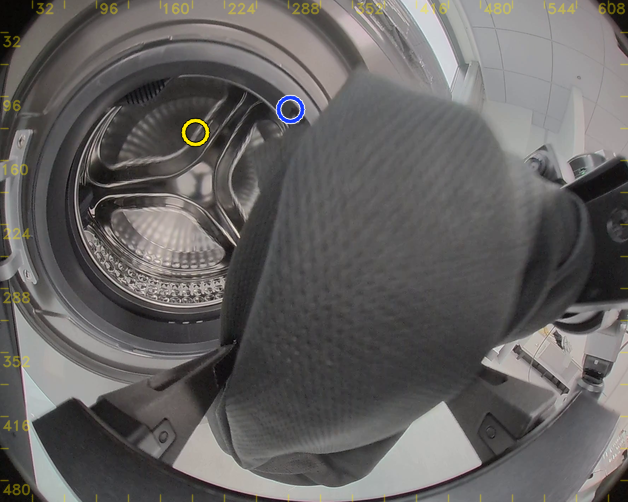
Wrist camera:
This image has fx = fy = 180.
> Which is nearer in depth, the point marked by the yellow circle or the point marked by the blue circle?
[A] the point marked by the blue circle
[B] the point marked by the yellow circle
[A]
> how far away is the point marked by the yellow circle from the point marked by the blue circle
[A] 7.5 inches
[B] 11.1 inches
[B]
